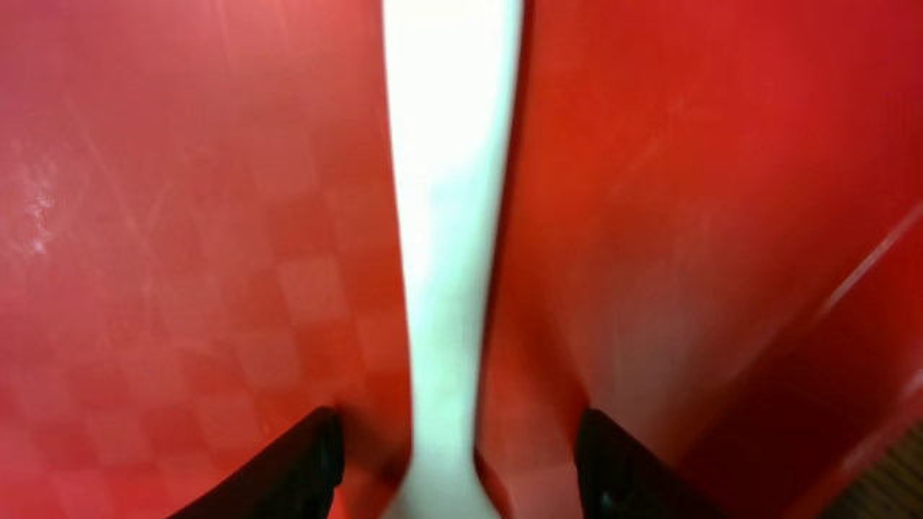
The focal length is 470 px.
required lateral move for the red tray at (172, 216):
left
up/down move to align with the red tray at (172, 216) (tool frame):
0.041 m up
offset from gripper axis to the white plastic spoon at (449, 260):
0.001 m left / 0.035 m up
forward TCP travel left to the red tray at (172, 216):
0.012 m
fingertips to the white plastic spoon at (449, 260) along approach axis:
0.006 m
